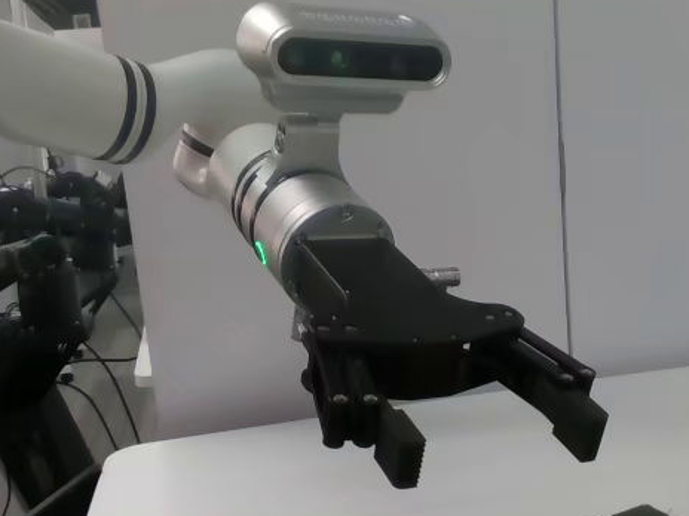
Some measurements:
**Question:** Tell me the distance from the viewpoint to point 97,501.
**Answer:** 688 millimetres

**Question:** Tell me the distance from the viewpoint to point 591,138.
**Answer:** 835 millimetres

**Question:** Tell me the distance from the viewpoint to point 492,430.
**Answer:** 745 millimetres

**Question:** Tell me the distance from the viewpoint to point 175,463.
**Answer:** 747 millimetres

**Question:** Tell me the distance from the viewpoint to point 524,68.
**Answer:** 817 millimetres

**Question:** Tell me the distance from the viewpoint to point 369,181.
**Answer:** 819 millimetres

